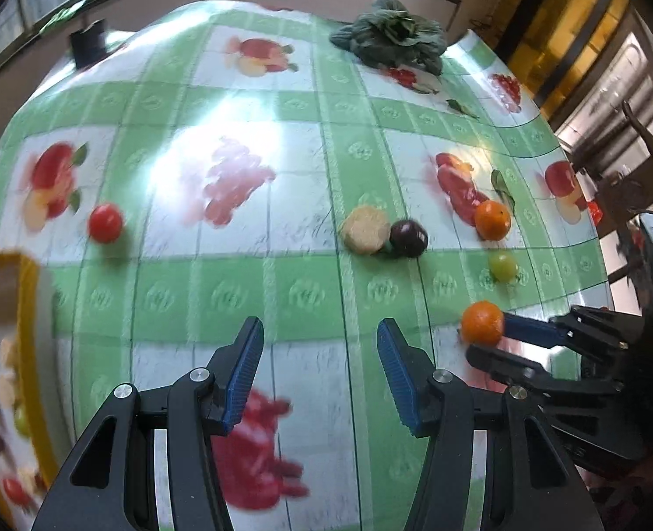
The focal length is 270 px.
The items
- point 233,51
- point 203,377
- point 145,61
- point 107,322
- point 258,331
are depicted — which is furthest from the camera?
point 233,51

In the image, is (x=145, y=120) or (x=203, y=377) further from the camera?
(x=145, y=120)

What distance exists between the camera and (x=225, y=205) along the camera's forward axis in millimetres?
183

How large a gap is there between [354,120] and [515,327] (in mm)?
232

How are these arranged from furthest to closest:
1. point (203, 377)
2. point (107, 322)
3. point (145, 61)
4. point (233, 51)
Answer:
point (233, 51) > point (145, 61) > point (107, 322) > point (203, 377)

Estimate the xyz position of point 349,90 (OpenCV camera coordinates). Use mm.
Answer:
(28, -202, 264)

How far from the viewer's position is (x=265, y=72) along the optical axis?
0.819 ft

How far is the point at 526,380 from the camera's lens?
0.105 metres

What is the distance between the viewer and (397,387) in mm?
84

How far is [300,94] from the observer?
246mm

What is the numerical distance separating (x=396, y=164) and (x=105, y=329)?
271 mm

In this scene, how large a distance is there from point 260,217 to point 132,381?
0.478 ft

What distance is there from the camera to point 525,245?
0.739 ft

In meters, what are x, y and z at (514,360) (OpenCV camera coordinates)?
(0.109, 0.055, 0.121)

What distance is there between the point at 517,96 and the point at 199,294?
49.6 centimetres

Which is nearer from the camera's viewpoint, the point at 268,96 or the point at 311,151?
the point at 311,151

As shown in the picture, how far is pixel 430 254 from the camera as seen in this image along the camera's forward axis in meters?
0.198

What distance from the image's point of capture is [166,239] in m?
0.167

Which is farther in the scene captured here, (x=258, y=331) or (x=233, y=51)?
(x=233, y=51)

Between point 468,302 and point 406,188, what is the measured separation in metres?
0.107

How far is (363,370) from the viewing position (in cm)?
15.9

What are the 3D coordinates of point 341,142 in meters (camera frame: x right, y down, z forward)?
(0.014, -0.110, 0.225)

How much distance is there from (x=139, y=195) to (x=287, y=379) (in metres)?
0.179
